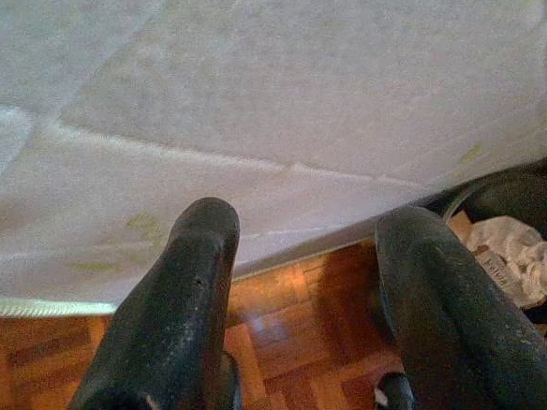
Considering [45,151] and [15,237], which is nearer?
[45,151]

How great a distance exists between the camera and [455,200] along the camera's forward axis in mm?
450

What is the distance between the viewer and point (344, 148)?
0.201m

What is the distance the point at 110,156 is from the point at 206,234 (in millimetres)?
70

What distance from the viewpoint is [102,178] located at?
0.486 feet

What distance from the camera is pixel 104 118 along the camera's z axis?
11.4cm

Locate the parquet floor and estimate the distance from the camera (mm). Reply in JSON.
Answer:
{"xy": [280, 313], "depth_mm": 683}

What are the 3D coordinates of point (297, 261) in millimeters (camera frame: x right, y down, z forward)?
(44, 104, 704)

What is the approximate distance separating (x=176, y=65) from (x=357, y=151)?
13.1 centimetres

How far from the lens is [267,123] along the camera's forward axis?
0.484ft

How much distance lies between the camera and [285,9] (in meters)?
0.097

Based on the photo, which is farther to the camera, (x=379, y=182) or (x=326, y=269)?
(x=326, y=269)

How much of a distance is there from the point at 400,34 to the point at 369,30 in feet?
0.045

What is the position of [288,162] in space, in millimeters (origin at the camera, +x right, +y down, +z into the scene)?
(8, -22, 192)

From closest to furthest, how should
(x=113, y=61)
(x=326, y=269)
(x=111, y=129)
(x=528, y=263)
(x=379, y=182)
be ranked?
(x=113, y=61), (x=111, y=129), (x=379, y=182), (x=528, y=263), (x=326, y=269)

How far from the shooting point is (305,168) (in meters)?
0.211

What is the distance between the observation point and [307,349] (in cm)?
67.1

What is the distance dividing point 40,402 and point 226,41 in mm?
708
